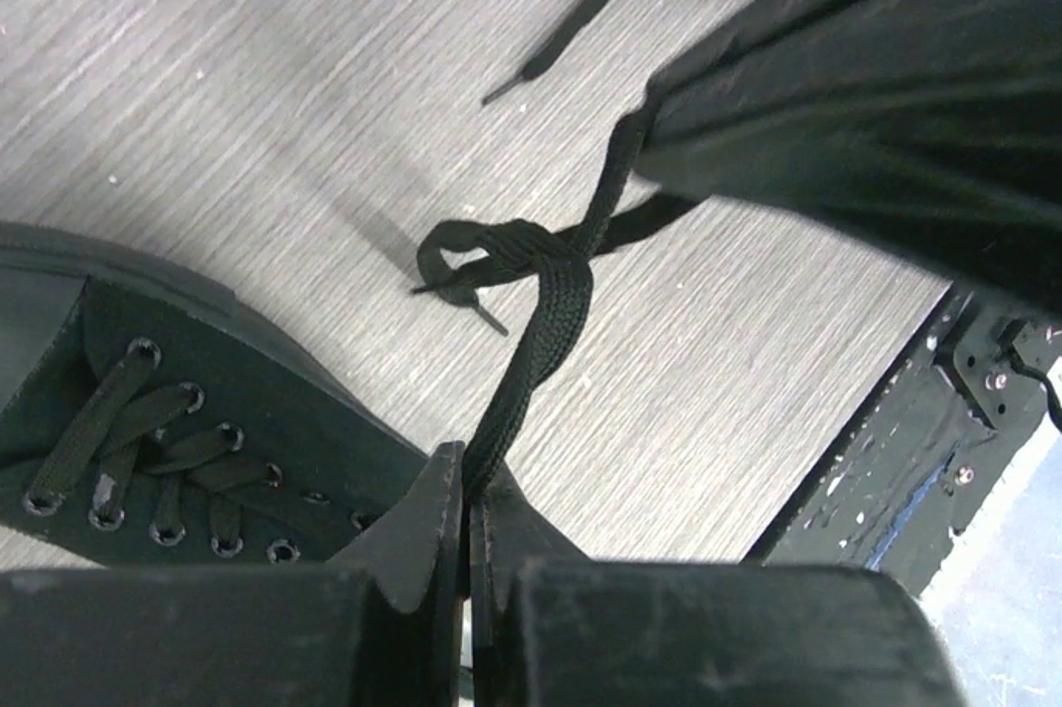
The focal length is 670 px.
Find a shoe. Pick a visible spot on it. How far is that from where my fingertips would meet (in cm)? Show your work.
Where the fingertips would meet: at (461, 456), depth: about 14.9 cm
Shoe: at (53, 372), depth: about 17.5 cm
Ahead = object depth - fingertip depth = 17.5 - 14.9 = 2.6 cm
Right of the fingertips: about -10.8 cm
Down from the fingertips: about -1.9 cm
Total distance = sqrt(ahead^2 + right^2 + down^2) = sqrt(2.6^2 + (-10.8)^2 + (-1.9)^2) = 11.3 cm
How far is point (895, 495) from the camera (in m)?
0.36
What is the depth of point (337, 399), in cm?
21.8
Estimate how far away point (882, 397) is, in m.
0.35
